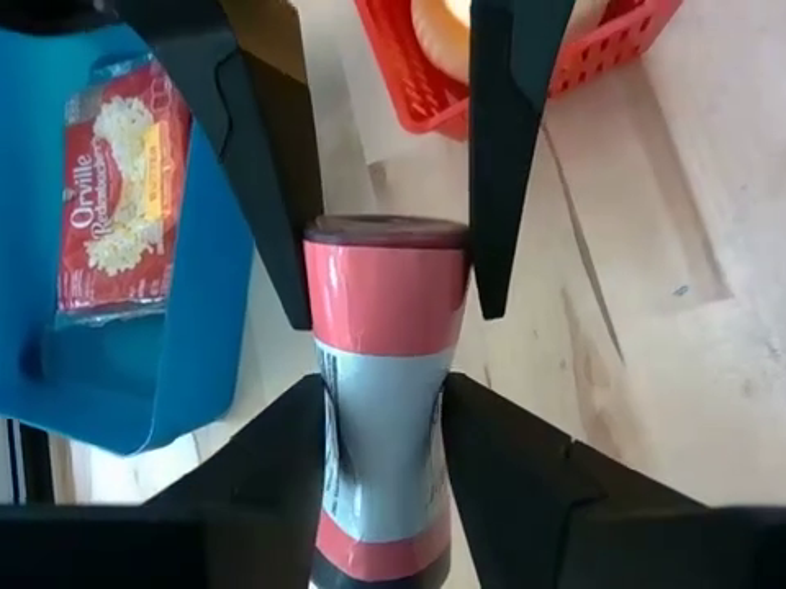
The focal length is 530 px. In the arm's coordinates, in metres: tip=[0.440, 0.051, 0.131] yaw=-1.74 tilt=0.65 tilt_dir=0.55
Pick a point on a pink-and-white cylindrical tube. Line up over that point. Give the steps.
Pink-and-white cylindrical tube: pixel (387, 262)
Going straight down, the gripper lands at: (387, 391)
Gap right in the picture ≈ 0.013 m
Gap up in the picture ≈ 0.020 m
Picture right, in the arm's axes = (cos(yaw), sin(yaw)) = (cos(-1.74), sin(-1.74)) = (-0.168, -0.986)
Picture up, in the arm's axes = (-sin(yaw), cos(yaw)) = (0.986, -0.168)
Move = gap right · picture right + gap up · picture up = 0.013 · (-0.168, -0.986) + 0.020 · (0.986, -0.168) = (0.018, -0.016) m
Goal = tip + move = (0.440, 0.051) + (0.018, -0.016) = (0.458, 0.035) m
Distance to move = √(0.018² + (-0.016)²) = 0.024 m
Lined up before moving (within 0.02 m)? 0.024 ≥ 0.02, so no
